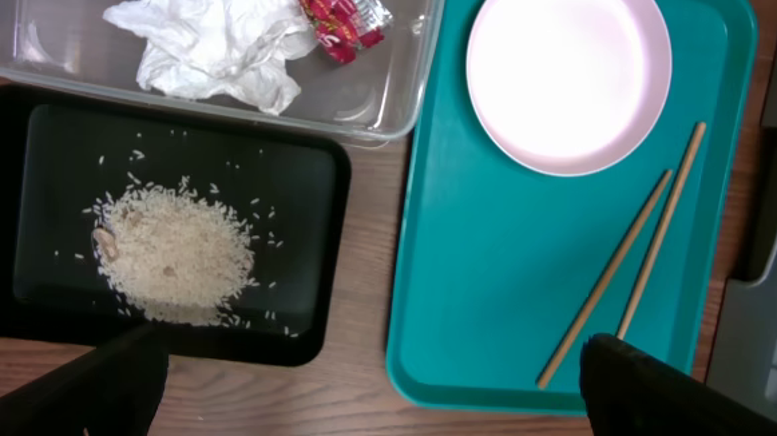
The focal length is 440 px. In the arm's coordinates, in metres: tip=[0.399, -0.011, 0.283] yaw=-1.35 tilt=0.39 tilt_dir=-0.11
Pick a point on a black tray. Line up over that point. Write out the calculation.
Black tray: at (36, 294)
Where the gripper would land: (330, 207)
Gap right in the image: about -0.245 m
Gap up in the image: about -0.074 m
Image right, in the arm's axes = (cos(yaw), sin(yaw)) = (cos(-1.35), sin(-1.35)) = (0.219, -0.976)
Image up, in the arm's axes = (-sin(yaw), cos(yaw)) = (0.976, 0.219)
Move = gap right * image right + gap up * image up = -0.245 * (0.219, -0.976) + (-0.074) * (0.976, 0.219) = (-0.126, 0.223) m
New position = tip + move = (0.399, -0.011) + (-0.126, 0.223) = (0.273, 0.212) m
Distance to move = sqrt((-0.126)^2 + 0.223^2) = 0.256 m
Lined up to begin with (within 0.02 m)? 0.256 >= 0.02, so no
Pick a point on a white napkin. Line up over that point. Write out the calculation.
White napkin: at (218, 16)
Where the gripper would land: (330, 207)
Gap right in the image: about -0.086 m
Gap up in the image: about 0.150 m
Image right, in the arm's axes = (cos(yaw), sin(yaw)) = (cos(-1.35), sin(-1.35)) = (0.219, -0.976)
Image up, in the arm's axes = (-sin(yaw), cos(yaw)) = (0.976, 0.219)
Move = gap right * image right + gap up * image up = -0.086 * (0.219, -0.976) + 0.150 * (0.976, 0.219) = (0.128, 0.117) m
New position = tip + move = (0.399, -0.011) + (0.128, 0.117) = (0.527, 0.106) m
Distance to move = sqrt(0.128^2 + 0.117^2) = 0.173 m
Lined up to begin with (within 0.02 m)? 0.173 >= 0.02, so no
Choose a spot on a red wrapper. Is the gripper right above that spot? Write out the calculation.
Red wrapper: at (349, 15)
Where the gripper would land: (330, 207)
Gap right in the image: about 0.013 m
Gap up in the image: about 0.155 m
Image right, in the arm's axes = (cos(yaw), sin(yaw)) = (cos(-1.35), sin(-1.35)) = (0.219, -0.976)
Image up, in the arm's axes = (-sin(yaw), cos(yaw)) = (0.976, 0.219)
Move = gap right * image right + gap up * image up = 0.013 * (0.219, -0.976) + 0.155 * (0.976, 0.219) = (0.154, 0.021) m
New position = tip + move = (0.399, -0.011) + (0.154, 0.021) = (0.553, 0.010) m
Distance to move = sqrt(0.154^2 + 0.021^2) = 0.155 m
Lined up (within 0.02 m)? 0.155 >= 0.02, so no
